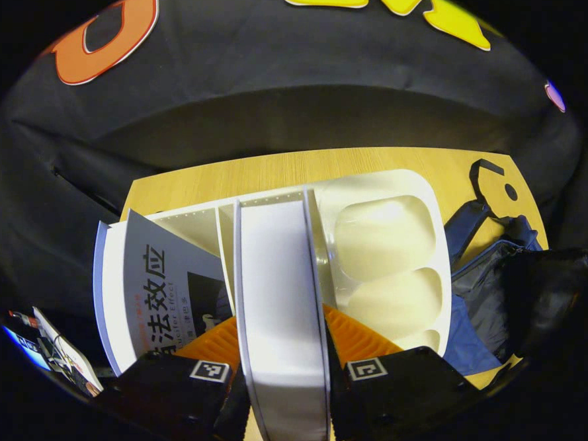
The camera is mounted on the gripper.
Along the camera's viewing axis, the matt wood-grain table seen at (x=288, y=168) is 15.8 inches out.
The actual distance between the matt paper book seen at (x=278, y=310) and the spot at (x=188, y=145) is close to 16.0 inches.
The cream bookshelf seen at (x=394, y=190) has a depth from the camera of 6.1 inches.
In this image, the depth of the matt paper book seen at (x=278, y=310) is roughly 3.7 inches.
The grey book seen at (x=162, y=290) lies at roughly 4.2 inches from the camera.
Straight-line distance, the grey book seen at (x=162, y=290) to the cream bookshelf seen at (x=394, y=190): 7.4 inches.
